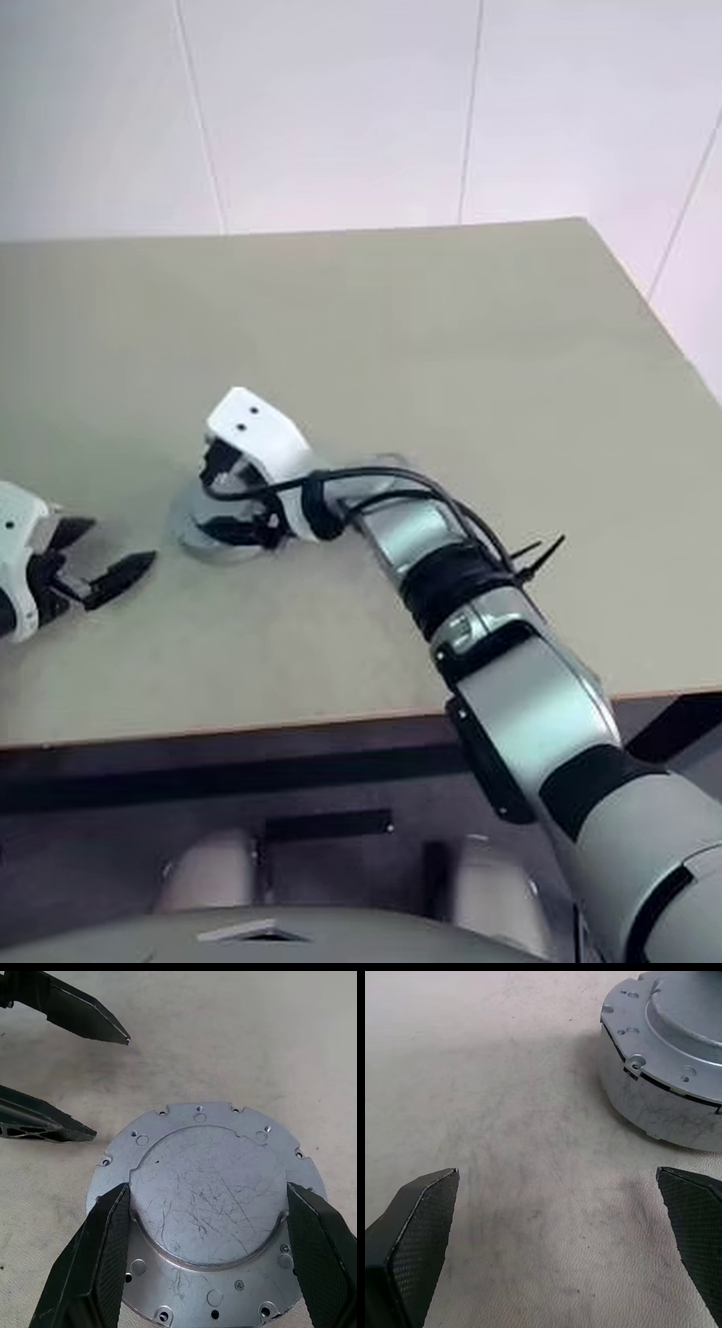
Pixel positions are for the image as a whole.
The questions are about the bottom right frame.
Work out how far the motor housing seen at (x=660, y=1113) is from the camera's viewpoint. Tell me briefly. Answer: Estimated at 3.9 inches.
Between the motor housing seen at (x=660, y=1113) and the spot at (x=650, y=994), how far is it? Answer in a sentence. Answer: I'd say 1.9 inches.
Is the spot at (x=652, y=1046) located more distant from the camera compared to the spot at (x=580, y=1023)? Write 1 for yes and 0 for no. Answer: 0
